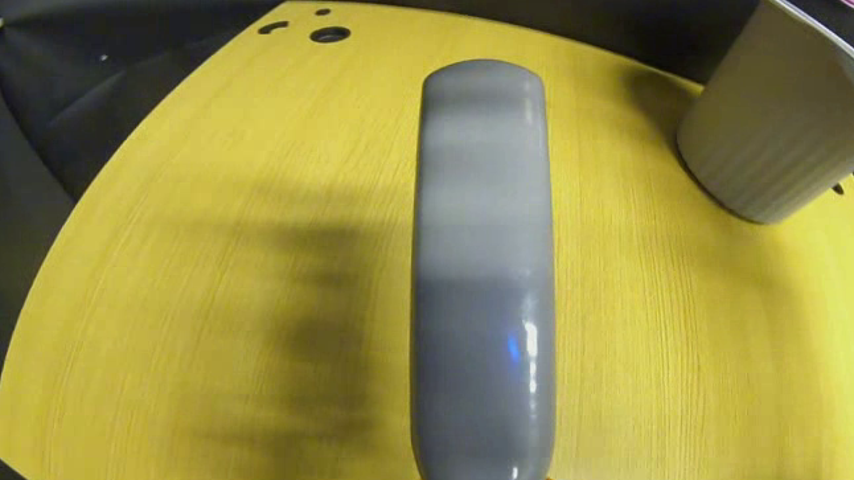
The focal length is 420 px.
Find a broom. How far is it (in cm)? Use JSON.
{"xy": [481, 291], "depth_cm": 10.4}
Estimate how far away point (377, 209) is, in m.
0.295
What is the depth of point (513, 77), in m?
0.116
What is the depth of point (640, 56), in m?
0.470
